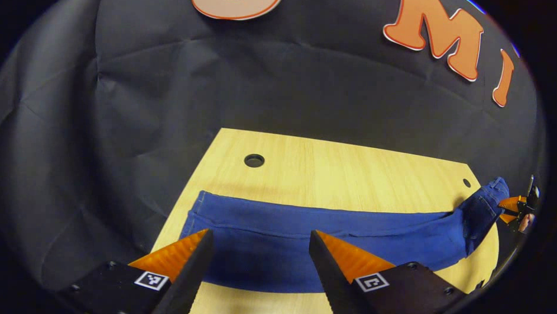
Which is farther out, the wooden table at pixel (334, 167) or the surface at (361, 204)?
wooden table at pixel (334, 167)

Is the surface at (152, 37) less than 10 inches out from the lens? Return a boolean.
false

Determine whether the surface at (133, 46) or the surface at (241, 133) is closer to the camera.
surface at (133, 46)

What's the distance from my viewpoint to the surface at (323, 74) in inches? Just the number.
17.9

